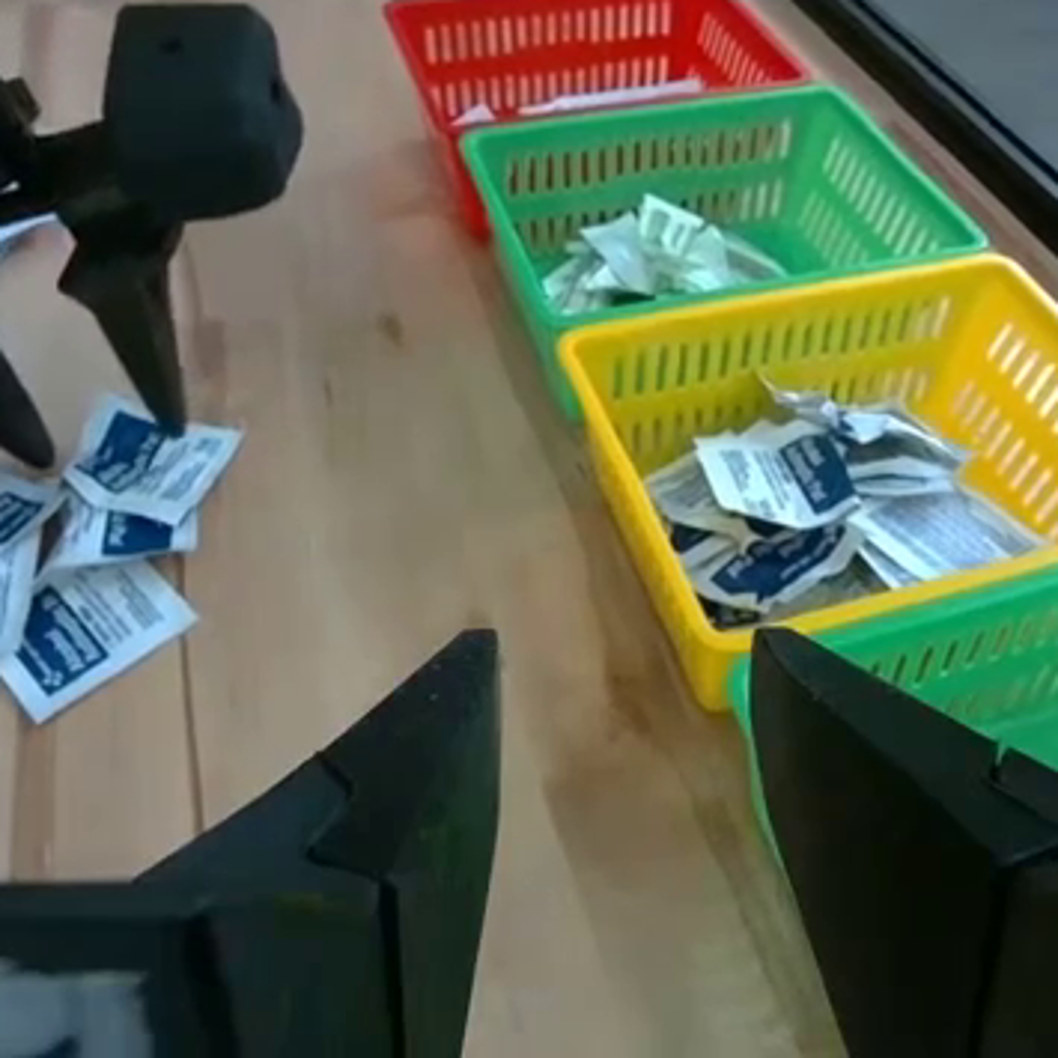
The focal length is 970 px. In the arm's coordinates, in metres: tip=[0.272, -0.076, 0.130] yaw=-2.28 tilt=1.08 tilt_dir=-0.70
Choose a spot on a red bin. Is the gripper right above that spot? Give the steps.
Red bin: at (511, 49)
Spot straight below the gripper: (612, 1022)
Offset right in the picture ≈ -0.032 m
Offset up in the picture ≈ 0.395 m
Picture right, in the arm's axes = (cos(yaw), sin(yaw)) = (cos(-2.28), sin(-2.28)) = (-0.651, -0.759)
Picture up, in the arm's axes = (-sin(yaw), cos(yaw)) = (0.759, -0.651)
Move = offset right × picture right + offset up × picture up = -0.032 × (-0.651, -0.759) + 0.395 × (0.759, -0.651) = (0.321, -0.233) m
New position = tip + move = (0.272, -0.076) + (0.321, -0.233) = (0.593, -0.309) m
Length of the move = √(0.321² + (-0.233)²) = 0.397 m
Lined up (within 0.02 m)? 0.397 ≥ 0.02, so no
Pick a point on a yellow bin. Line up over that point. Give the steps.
Yellow bin: at (940, 338)
Spot straight below the gripper: (612, 1022)
Offset right in the picture ≈ 0.116 m
Offset up in the picture ≈ 0.201 m
Picture right, in the arm's axes = (cos(yaw), sin(yaw)) = (cos(-2.28), sin(-2.28)) = (-0.651, -0.759)
Picture up, in the arm's axes = (-sin(yaw), cos(yaw)) = (0.759, -0.651)
Move = offset right × picture right + offset up × picture up = 0.116 × (-0.651, -0.759) + 0.201 × (0.759, -0.651) = (0.077, -0.219) m
New position = tip + move = (0.272, -0.076) + (0.077, -0.219) = (0.349, -0.295) m
Length of the move = √(0.077² + (-0.219)²) = 0.232 m
Lined up to begin with (within 0.02 m)? 0.232 ≥ 0.02, so no
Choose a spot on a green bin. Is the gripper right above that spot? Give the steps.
Green bin: at (776, 162)
Spot straight below the gripper: (612, 1022)
Offset right in the picture ≈ 0.077 m
Offset up in the picture ≈ 0.309 m
Picture right, in the arm's axes = (cos(yaw), sin(yaw)) = (cos(-2.28), sin(-2.28)) = (-0.651, -0.759)
Picture up, in the arm's axes = (-sin(yaw), cos(yaw)) = (0.759, -0.651)
Move = offset right × picture right + offset up × picture up = 0.077 × (-0.651, -0.759) + 0.309 × (0.759, -0.651) = (0.184, -0.260) m
New position = tip + move = (0.272, -0.076) + (0.184, -0.260) = (0.456, -0.336) m
Length of the move = √(0.184² + (-0.260)²) = 0.319 m
Lined up (within 0.02 m)? 0.319 ≥ 0.02, so no
